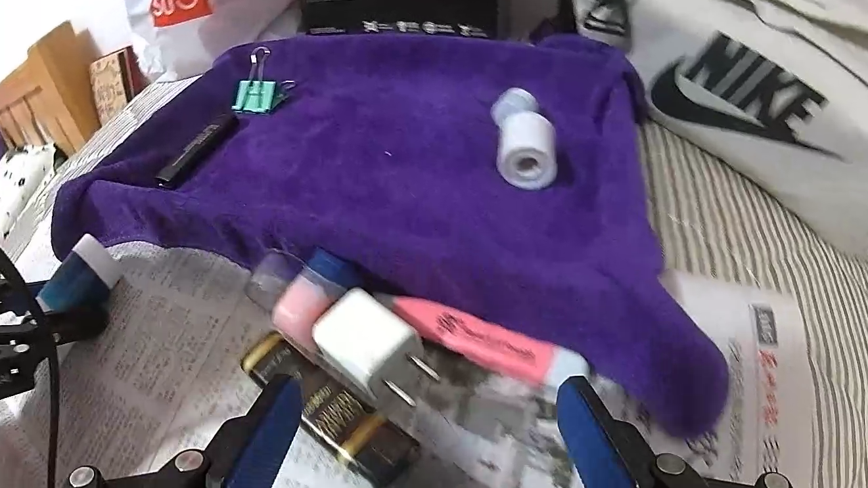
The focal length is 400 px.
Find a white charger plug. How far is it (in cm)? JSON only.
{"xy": [374, 347], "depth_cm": 13.3}
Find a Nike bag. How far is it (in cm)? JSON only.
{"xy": [739, 39], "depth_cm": 15.5}
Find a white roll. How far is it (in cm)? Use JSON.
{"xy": [527, 163], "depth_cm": 19.8}
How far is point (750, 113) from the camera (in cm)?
17.6
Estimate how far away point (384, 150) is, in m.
0.232
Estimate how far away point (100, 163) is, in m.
0.209
